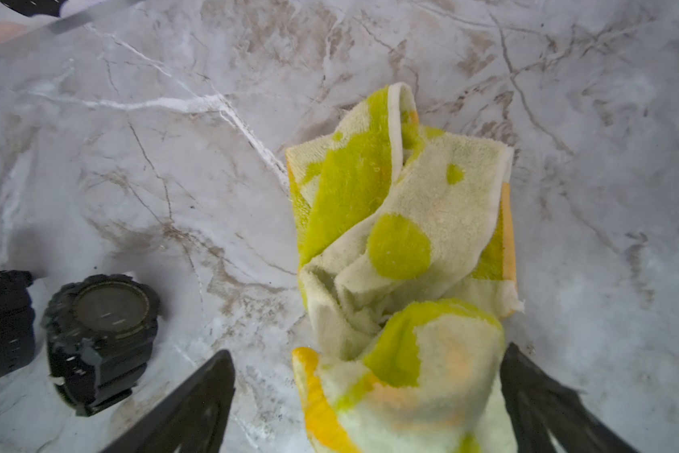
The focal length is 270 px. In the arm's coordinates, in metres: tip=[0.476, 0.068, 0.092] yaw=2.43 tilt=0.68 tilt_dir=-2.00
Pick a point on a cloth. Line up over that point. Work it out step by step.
Cloth: at (406, 220)
Going straight down, the gripper lands at: (377, 353)
Gap right in the picture ≈ 0.010 m
Gap up in the picture ≈ 0.053 m
Picture right, in the arm's axes = (cos(yaw), sin(yaw)) = (cos(2.43), sin(2.43)) = (-0.757, 0.653)
Picture up, in the arm's axes = (-sin(yaw), cos(yaw)) = (-0.653, -0.757)
Move = gap right × picture right + gap up × picture up = 0.010 × (-0.757, 0.653) + 0.053 × (-0.653, -0.757) = (-0.042, -0.034) m
New position = tip + move = (0.476, 0.068) + (-0.042, -0.034) = (0.434, 0.034) m
Length of the move = √((-0.042)² + (-0.034)²) = 0.054 m
Lined up before moving (within 0.02 m)? 0.054 ≥ 0.02, so no
